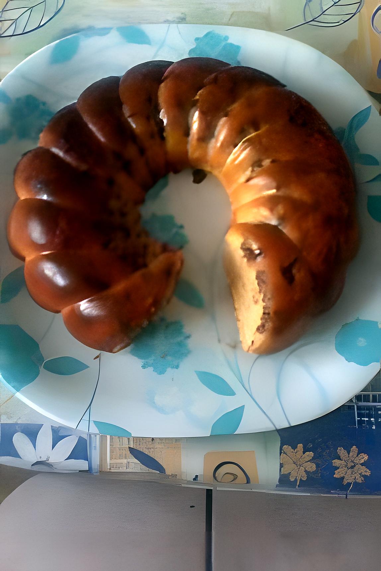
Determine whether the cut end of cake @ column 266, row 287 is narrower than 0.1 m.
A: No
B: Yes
B: Yes
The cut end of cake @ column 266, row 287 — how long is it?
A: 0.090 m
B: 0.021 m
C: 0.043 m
A: 0.090 m
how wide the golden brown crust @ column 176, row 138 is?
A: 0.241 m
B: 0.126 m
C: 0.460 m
A: 0.241 m
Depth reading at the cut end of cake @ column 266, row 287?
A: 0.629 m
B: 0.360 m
B: 0.360 m
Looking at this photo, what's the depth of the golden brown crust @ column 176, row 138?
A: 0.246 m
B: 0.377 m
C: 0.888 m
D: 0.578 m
B: 0.377 m
